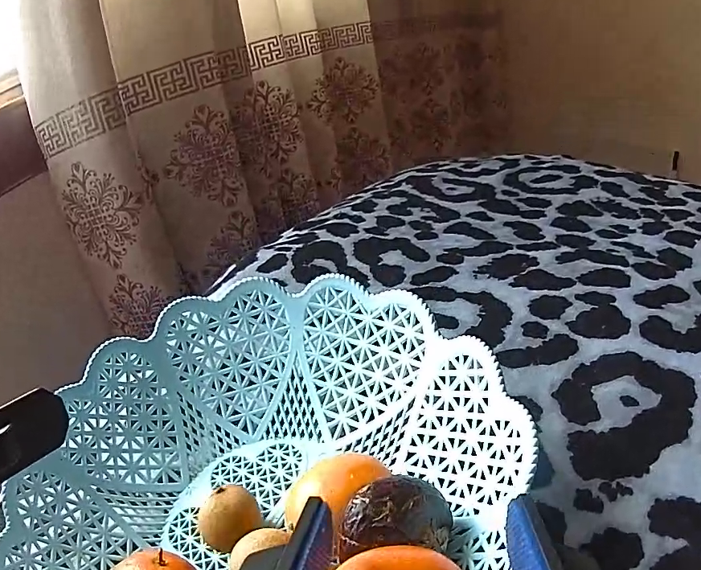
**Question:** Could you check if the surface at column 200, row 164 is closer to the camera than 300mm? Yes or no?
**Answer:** no

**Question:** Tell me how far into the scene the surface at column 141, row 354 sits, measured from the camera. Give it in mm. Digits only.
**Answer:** 236

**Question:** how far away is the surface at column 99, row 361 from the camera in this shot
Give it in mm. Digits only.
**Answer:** 224

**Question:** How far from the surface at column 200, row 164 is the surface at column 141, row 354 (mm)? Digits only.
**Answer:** 473

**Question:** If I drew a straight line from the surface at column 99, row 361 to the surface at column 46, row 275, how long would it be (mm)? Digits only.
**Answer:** 491

